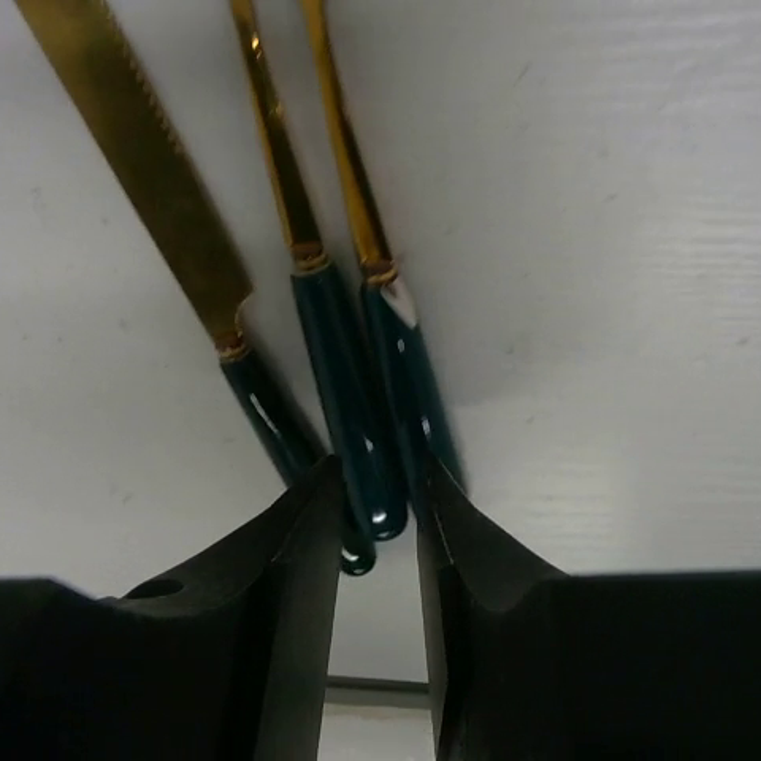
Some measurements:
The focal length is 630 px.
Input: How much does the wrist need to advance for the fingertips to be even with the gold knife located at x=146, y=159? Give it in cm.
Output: Estimated 3.9 centimeters.
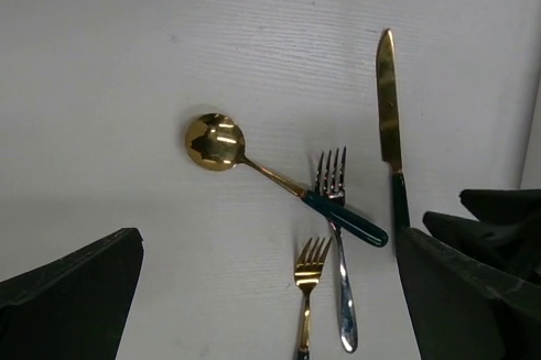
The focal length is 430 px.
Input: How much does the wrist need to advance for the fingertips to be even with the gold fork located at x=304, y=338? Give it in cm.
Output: Estimated 5.1 centimeters.
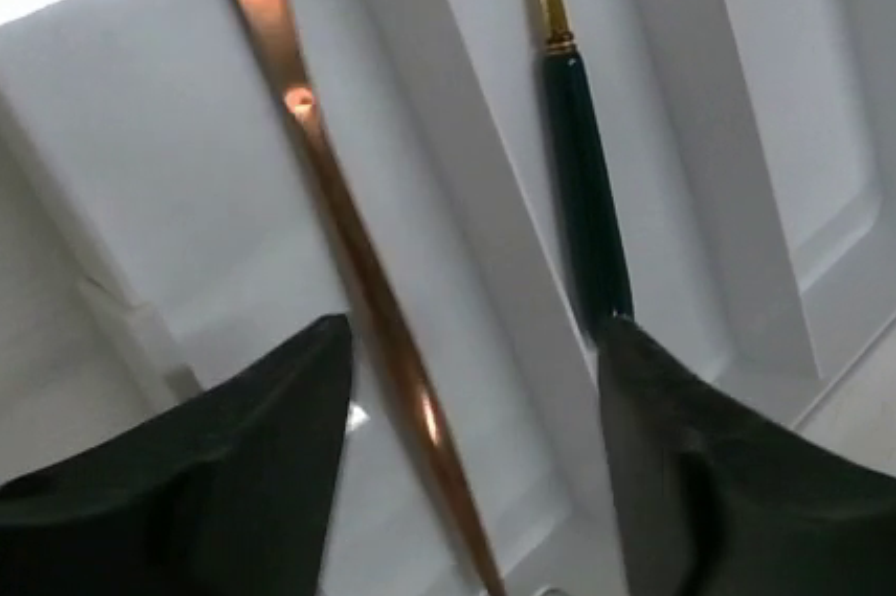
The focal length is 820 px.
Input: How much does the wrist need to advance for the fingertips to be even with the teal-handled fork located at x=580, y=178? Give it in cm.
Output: Estimated 6.8 centimeters.
